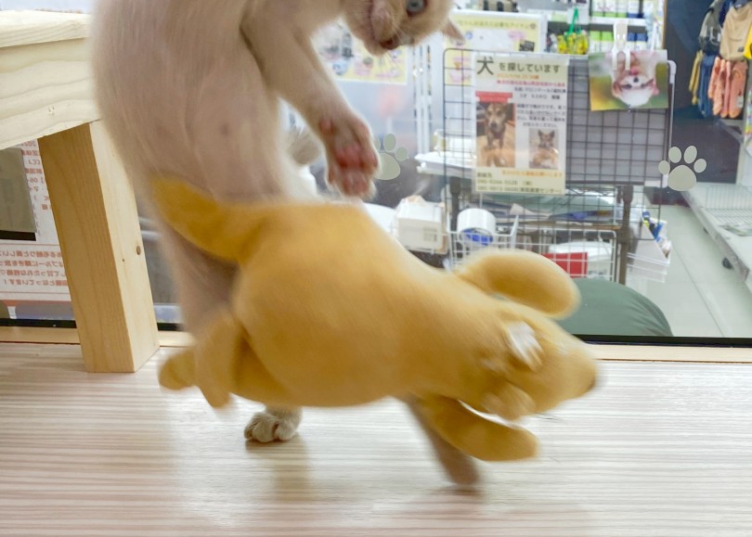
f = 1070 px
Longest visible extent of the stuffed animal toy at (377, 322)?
It's about 25.9 centimetres long.
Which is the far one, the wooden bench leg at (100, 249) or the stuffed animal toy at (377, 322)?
The farther one is the wooden bench leg.
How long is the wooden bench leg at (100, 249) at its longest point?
Estimated 19.5 centimetres.
